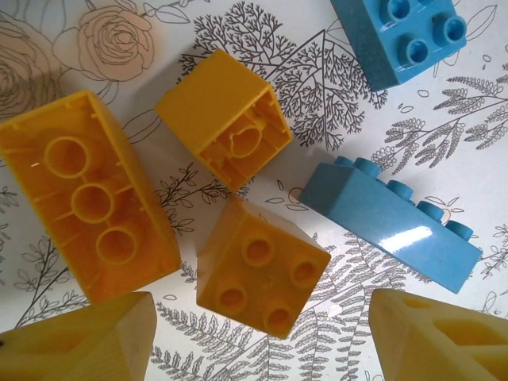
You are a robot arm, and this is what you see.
> Seen from the camera, in which direction would pushing the square studded orange brick at x=262, y=274 sideways never bring it nearer to the long orange brick at x=91, y=198: left or right?
Right
> If this image loads line by line from the top down, which of the long orange brick at x=91, y=198 or the hollow-side-up orange brick at x=226, y=119 appears on screen first?
The hollow-side-up orange brick
> If someone who confuses left with right were asked to point at the object on the left here, which would they point at, the long orange brick at x=91, y=198 or the square studded orange brick at x=262, y=274?
The square studded orange brick
> To separate the hollow-side-up orange brick at x=226, y=119 from the long blue brick at x=393, y=222 by inserting the gripper between them, on which side of the long blue brick at x=393, y=222 does it enter in the image, left or right?
Left
